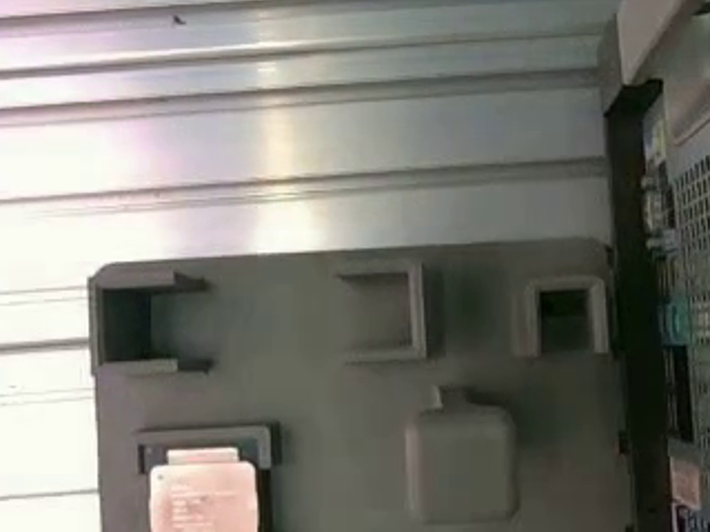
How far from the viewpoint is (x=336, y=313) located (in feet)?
1.214

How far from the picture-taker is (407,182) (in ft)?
1.242

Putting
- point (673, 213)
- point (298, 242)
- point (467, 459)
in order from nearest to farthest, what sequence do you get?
point (467, 459) → point (673, 213) → point (298, 242)

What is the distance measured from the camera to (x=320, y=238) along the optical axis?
0.380 metres

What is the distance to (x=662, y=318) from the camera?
341 millimetres

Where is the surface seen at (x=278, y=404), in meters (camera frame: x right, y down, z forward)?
(-0.031, 0.058, 0.370)

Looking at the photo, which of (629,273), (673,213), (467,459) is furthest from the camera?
(629,273)

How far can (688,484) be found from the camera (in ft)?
1.026

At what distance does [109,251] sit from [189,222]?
36 millimetres

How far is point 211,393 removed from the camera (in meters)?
0.373

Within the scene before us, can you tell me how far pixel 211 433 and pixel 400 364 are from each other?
0.081m

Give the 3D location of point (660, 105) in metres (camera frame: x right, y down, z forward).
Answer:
(0.115, -0.061, 0.323)

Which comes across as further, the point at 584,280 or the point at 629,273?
the point at 629,273

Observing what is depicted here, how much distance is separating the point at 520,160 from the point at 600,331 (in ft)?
0.294

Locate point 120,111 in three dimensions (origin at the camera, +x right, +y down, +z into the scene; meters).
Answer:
(-0.099, -0.066, 0.395)

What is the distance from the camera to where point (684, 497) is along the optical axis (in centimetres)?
32.1

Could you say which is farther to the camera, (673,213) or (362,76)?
(362,76)

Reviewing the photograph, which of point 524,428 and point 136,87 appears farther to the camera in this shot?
point 136,87

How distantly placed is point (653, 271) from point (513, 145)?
0.081m

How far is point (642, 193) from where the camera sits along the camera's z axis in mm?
344

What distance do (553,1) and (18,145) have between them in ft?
0.781

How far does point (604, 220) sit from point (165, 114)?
0.636 ft

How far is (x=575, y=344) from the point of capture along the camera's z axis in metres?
0.348
